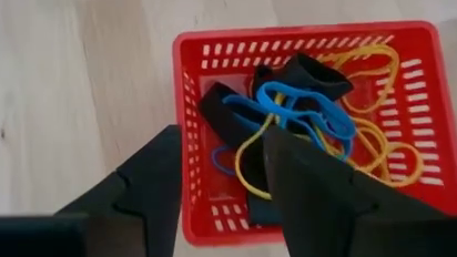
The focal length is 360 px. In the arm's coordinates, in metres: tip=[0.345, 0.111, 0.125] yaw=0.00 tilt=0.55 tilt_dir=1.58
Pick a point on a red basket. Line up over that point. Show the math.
Red basket: pixel (215, 54)
Going straight down, the gripper lands at: (210, 147)
Error right in the picture ≈ 0.002 m
Error up in the picture ≈ 0.056 m
Picture right, in the arm's axes = (cos(yaw), sin(yaw)) = (cos(0.00), sin(0.00)) = (1.000, 0.000)
Picture up, in the arm's axes = (-sin(yaw), cos(yaw)) = (0.000, 1.000)
Move = error right × picture right + error up × picture up = 0.002 × (1.000, 0.000) + 0.056 × (0.000, 1.000) = (0.002, 0.056) m
New position = tip + move = (0.345, 0.111) + (0.002, 0.056) = (0.347, 0.167) m
Distance to move = √(0.002² + 0.056²) = 0.056 m
Lined up before the move (within 0.02 m)? 0.056 ≥ 0.02, so no
